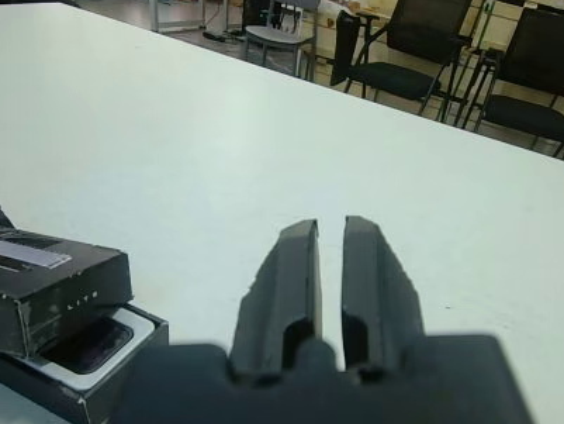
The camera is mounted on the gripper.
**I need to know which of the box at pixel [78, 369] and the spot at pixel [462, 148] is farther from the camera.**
spot at pixel [462, 148]

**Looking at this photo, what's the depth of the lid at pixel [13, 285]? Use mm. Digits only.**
164

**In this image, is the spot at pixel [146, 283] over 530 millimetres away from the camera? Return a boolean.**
False

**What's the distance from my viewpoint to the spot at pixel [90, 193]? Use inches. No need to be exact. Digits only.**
13

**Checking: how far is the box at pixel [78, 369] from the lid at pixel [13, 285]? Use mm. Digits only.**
40

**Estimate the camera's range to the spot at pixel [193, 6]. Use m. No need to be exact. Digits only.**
4.45

